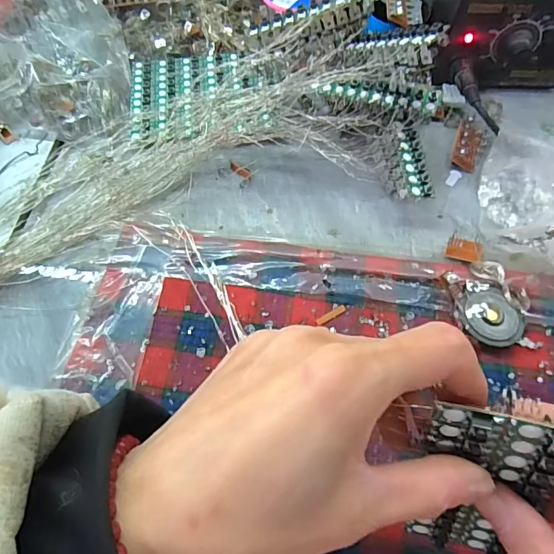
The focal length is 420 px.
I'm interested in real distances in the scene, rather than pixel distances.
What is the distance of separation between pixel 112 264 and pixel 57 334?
59 mm

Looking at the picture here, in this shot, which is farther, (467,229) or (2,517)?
(467,229)

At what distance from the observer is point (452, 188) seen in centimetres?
33.8

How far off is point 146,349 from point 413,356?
18.7 cm

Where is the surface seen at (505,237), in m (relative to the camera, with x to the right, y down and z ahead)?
(0.163, -0.030, 0.316)

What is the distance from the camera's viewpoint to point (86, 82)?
0.33 metres

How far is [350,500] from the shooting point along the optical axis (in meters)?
0.13

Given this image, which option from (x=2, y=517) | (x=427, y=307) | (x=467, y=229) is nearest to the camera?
(x=2, y=517)

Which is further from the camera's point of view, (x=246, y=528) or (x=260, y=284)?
(x=260, y=284)

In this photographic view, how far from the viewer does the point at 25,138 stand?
1.116 ft

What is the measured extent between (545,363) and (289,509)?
22.4 centimetres

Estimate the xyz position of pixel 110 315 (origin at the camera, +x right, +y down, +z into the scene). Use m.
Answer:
(-0.112, 0.026, 0.279)

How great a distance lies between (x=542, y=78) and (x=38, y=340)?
0.46 m

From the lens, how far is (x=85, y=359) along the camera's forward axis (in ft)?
0.87

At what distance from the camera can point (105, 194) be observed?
31.2 cm

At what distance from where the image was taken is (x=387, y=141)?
313mm

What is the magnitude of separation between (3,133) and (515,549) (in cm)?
42.2

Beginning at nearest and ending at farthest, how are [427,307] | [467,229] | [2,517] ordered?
1. [2,517]
2. [427,307]
3. [467,229]

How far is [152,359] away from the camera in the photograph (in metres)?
0.27

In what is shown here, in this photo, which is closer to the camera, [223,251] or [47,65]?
[223,251]

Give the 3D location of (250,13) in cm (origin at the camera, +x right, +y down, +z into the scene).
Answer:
(-2.8, -27.4, 41.7)

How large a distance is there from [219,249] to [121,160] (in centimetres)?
10.9

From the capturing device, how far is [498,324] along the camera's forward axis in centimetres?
27.6
